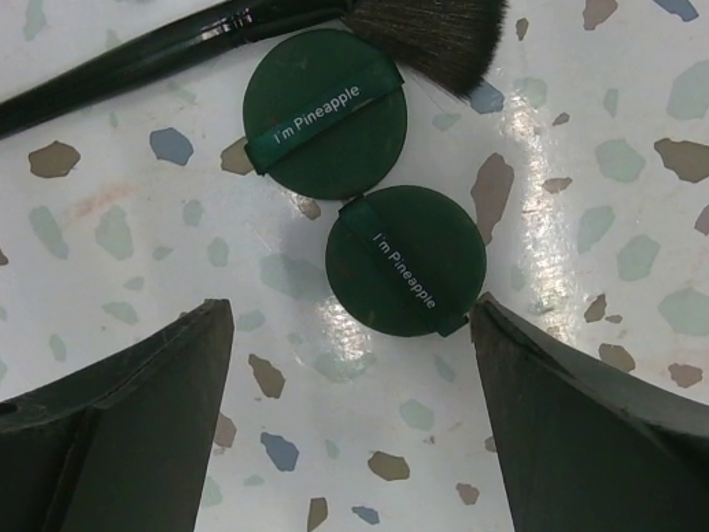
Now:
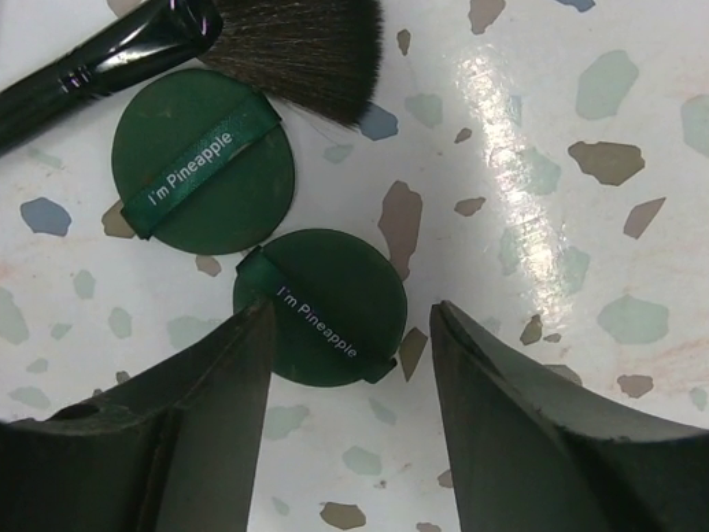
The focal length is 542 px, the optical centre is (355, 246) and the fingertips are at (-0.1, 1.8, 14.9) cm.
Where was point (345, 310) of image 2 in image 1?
[430, 263]
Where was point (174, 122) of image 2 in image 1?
[308, 73]
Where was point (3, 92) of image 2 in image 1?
[157, 30]
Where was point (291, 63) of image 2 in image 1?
[421, 33]
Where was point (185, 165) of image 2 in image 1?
[313, 110]
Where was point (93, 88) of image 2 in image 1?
[240, 34]
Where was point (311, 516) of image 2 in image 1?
[359, 462]
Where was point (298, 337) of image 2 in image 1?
[382, 284]
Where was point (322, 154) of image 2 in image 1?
[432, 120]
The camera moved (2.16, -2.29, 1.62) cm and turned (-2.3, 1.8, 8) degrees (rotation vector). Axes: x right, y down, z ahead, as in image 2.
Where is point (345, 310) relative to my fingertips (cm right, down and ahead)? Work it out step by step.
Same point in image 1: (430, 263)
Lens distortion: small
Without the rotation = (430, 263) rotated by (2.3, -1.8, -8) degrees = (413, 232)
Parallax in y = 232 - 310 = -78 px
Pixels from centre = 232 - 246 = -14 px
Depth = (focal length · move down - pixels from centre · move ahead) / parallax = (542 · (-2.29) - (-14) · 1.62) / (-78) = (-1241.18 - (-22.68)) / (-78) = -1218.5 / (-78) = 15.6 cm
Right of the camera = (x - centre x) · depth / focal length = (345 - 355) · 15.6 / 542 = -0.3 cm
Down from the camera = (y - centre y) · depth / focal length = (310 - 246) · 15.6 / 542 = 1.8 cm
Offset = (right, down, depth) - fingertips = (-0.3, 1.8, 15.6) - (-0.1, 1.8, 14.9) = (-0.2, 0.0, 0.7) cm
Would closing now pinch that exact spot? yes
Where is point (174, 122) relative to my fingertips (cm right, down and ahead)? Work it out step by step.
Same point in image 1: (308, 73)
Lens distortion: small
Without the rotation = (308, 73) rotated by (2.3, -1.8, -8) degrees = (264, 58)
Parallax in x = 264 - 174 = 90 px
Pixels from centre = 264 - 355 = -91 px
Depth = (focal length · move right - pixels from centre · move ahead) / parallax = (542 · 2.16 - (-91) · 1.62) / 90 = (1170.72 - (-147.42)) / 90 = 1318.14 / 90 = 14.6 cm
Right of the camera = (x - centre x) · depth / focal length = (174 - 355) · 14.6 / 542 = -4.9 cm
Down from the camera = (y - centre y) · depth / focal length = (122 - 246) · 14.6 / 542 = -3.3 cm
Offset = (right, down, depth) - fingertips = (-4.9, -3.3, 14.6) - (-0.1, 1.8, 14.9) = (-4.8, -5.1, -0.3) cm
Would closing now pinch that exact spot? no
